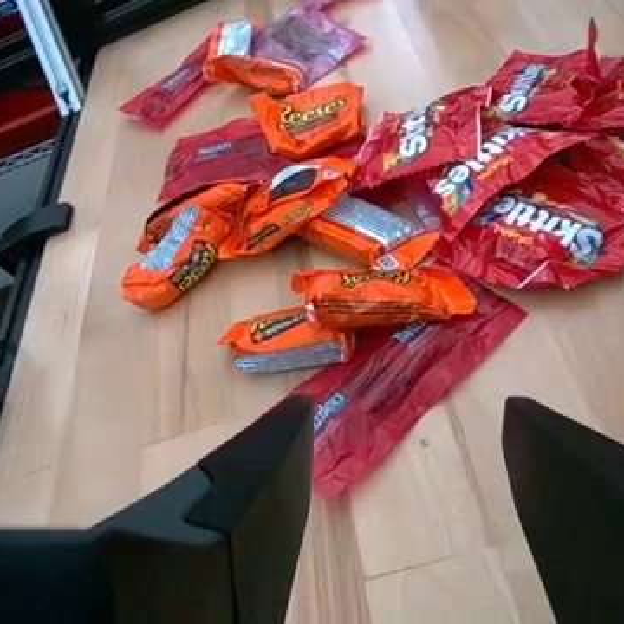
- planar TCP move to the pink packet at <165, 97> (cm): left 16.1, up 6.1
- left or right from the gripper to the orange candy packet at <352, 297>: left
- approach-axis distance from fingertips to the orange candy packet at <352, 297> (cm): 12.1
